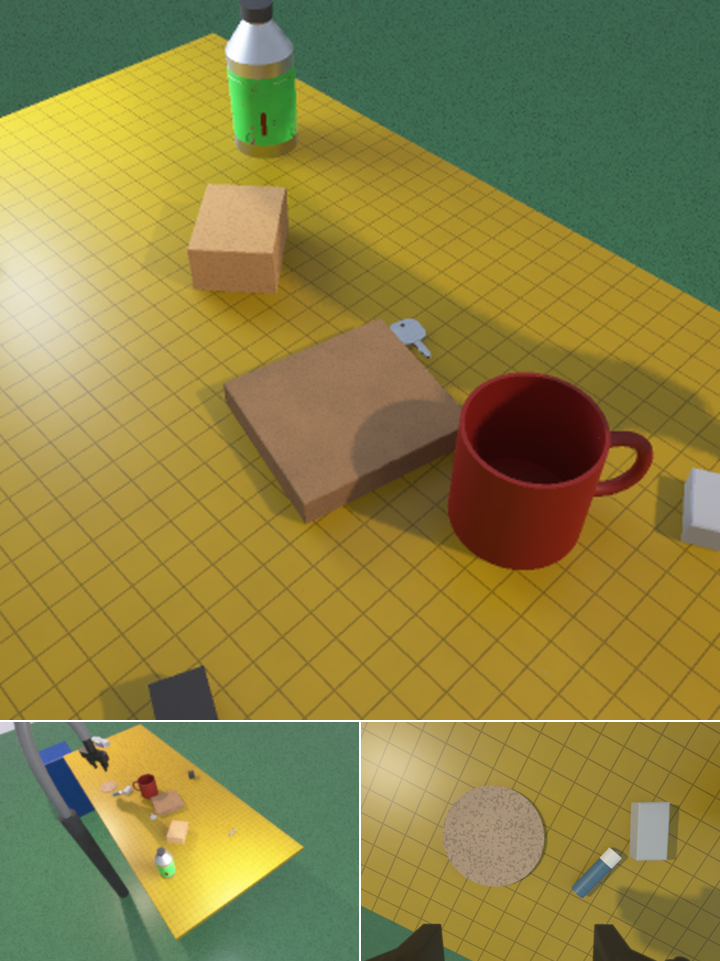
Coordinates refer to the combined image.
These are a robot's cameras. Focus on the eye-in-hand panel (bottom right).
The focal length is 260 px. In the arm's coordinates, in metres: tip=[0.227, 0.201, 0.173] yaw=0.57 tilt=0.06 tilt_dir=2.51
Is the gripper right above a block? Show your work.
Block: at (649, 830)
Going straight down, the gripper lands at: (535, 862)
Error right in the image ≈ 0.094 m
Error up in the image ≈ 0.031 m
Image right, in the arm's axes = (cos(yaw), sin(yaw)) = (cos(0.57), sin(0.57)) = (0.842, 0.540)
Image up, in the arm's axes = (-sin(yaw), cos(yaw)) = (-0.540, 0.842)
Move = error right · image right + error up · image up = 0.094 · (0.842, 0.540) + 0.031 · (-0.540, 0.842) = (0.062, 0.077) m
Goal = tip + move = (0.227, 0.201) + (0.062, 0.077) = (0.289, 0.278) m
Length of the move = √(0.062² + 0.077²) = 0.099 m
Lined up (within 0.02 m)? 0.099 ≥ 0.02, so no
